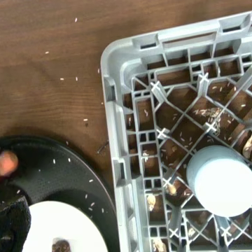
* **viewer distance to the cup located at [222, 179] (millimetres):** 210
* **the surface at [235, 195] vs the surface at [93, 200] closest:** surface at [235, 195]
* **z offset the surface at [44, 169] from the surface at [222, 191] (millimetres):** 177
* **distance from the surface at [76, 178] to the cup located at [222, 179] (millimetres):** 234
